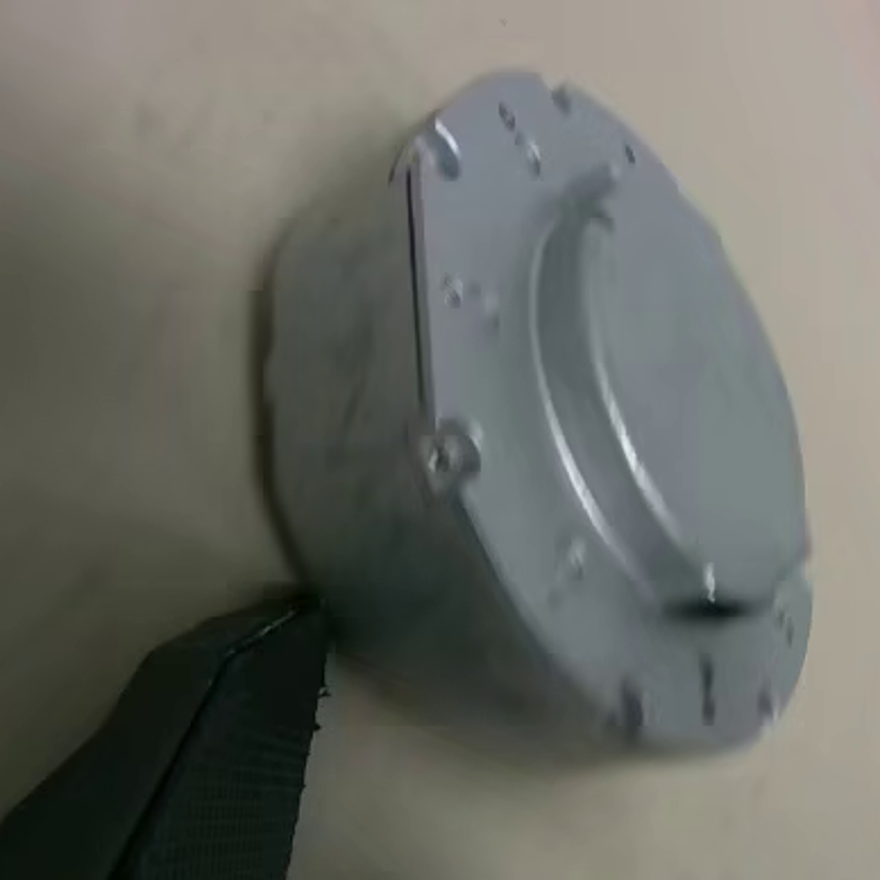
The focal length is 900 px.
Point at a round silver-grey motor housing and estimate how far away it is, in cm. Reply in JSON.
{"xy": [540, 488], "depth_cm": 9.2}
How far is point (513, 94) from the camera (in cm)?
10.5
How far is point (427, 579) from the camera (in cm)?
8.9
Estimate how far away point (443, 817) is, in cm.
10.8
